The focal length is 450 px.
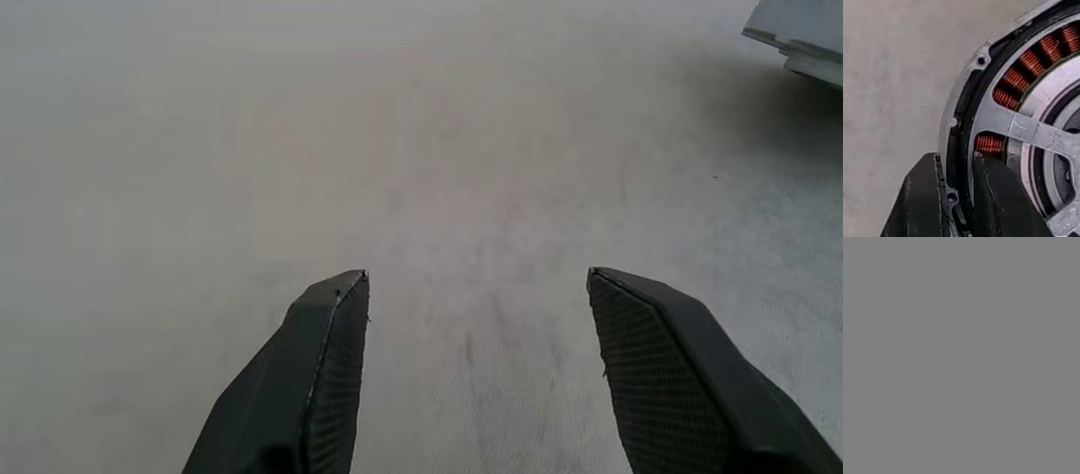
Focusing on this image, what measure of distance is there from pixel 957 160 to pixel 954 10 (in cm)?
9.8

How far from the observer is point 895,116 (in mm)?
203

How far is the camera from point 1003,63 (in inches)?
4.32

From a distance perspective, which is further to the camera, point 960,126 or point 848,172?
point 848,172

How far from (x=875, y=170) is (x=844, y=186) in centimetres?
1.9

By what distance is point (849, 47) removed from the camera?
0.696ft

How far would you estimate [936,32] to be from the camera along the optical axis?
197mm

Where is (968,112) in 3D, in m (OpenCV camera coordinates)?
(0.001, -0.001, 0.112)

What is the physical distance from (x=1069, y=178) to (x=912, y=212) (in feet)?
0.157

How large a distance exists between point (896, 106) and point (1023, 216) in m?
0.133

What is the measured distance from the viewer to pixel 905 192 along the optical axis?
81 millimetres

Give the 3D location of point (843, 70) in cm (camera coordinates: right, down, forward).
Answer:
(-5.7, -2.3, 21.3)

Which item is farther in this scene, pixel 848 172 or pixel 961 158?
pixel 848 172

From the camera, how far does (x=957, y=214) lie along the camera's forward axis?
4.31 inches

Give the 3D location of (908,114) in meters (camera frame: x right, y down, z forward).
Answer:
(-0.024, -0.002, 0.201)

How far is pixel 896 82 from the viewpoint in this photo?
0.204 metres

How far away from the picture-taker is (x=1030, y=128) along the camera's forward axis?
0.357 feet

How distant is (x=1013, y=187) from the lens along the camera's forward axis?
85 millimetres

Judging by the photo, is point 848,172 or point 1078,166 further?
point 848,172

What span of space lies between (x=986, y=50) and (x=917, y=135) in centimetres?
9.5

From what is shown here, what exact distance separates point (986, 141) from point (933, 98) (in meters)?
0.087
